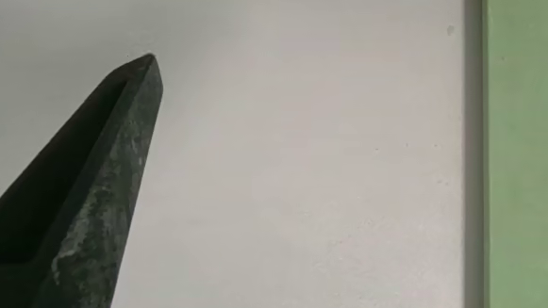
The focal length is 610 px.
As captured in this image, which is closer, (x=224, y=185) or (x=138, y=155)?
(x=138, y=155)

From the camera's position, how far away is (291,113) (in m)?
0.312

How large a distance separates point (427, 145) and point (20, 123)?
0.663 feet

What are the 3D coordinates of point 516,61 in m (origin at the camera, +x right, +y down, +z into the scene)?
(0.133, -0.050, 0.319)

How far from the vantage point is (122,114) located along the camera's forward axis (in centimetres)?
10.4

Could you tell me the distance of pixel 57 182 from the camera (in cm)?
9.1

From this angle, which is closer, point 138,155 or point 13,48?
point 138,155

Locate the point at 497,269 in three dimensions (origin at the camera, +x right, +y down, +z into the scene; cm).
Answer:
(11.5, 6.0, 30.8)

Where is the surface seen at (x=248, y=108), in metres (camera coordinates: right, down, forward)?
(-0.012, -0.023, 0.311)

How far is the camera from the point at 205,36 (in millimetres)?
313

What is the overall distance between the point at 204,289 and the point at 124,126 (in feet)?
0.694

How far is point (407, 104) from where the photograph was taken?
12.42 inches

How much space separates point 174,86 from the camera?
0.310 meters

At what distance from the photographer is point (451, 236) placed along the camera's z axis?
310 millimetres

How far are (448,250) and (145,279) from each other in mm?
150

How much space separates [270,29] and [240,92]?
37 millimetres

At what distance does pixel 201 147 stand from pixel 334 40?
0.288ft

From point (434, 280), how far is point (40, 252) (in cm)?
26.0

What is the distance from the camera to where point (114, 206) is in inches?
3.86

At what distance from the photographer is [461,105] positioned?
0.317m
